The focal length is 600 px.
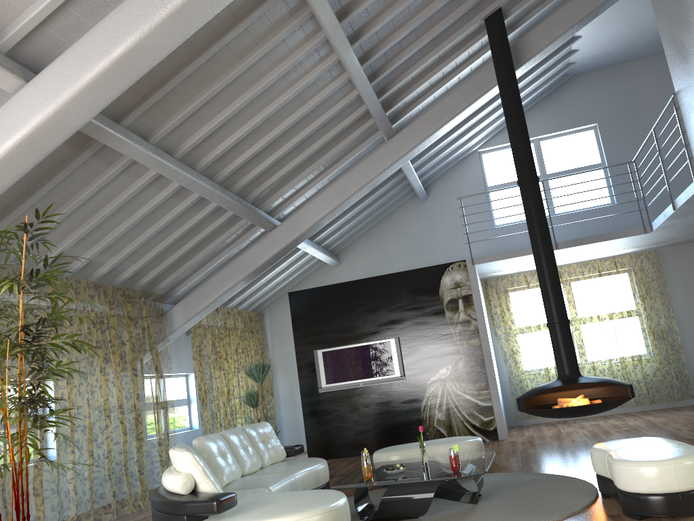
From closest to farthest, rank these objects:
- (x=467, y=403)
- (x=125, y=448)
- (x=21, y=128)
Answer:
(x=21, y=128) < (x=467, y=403) < (x=125, y=448)

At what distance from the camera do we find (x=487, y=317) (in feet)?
33.9

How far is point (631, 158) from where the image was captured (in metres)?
10.1

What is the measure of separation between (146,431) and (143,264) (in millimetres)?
4940

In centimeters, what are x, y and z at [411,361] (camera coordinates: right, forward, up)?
(96, 889, -150)

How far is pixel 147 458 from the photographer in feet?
36.6

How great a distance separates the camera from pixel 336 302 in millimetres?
9342

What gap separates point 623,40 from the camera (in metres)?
9.63

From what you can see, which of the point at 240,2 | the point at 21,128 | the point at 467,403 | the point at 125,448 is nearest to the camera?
the point at 21,128

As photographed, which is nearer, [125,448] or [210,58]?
[210,58]

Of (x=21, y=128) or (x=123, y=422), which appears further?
(x=123, y=422)

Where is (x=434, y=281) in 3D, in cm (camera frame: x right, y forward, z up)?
(131, 899, -32)

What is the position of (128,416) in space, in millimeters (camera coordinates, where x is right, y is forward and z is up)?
(-3974, 10927, -2840)

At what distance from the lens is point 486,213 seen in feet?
34.9

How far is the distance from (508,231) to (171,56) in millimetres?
7144

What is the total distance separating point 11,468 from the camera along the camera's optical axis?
378 centimetres

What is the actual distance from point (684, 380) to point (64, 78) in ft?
49.4

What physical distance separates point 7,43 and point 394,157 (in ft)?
15.8

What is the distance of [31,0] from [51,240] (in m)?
2.75

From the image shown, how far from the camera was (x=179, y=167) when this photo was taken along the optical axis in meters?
5.76

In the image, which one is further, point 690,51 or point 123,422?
point 123,422

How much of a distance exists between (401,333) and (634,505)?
5.44 meters

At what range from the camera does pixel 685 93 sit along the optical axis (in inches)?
238
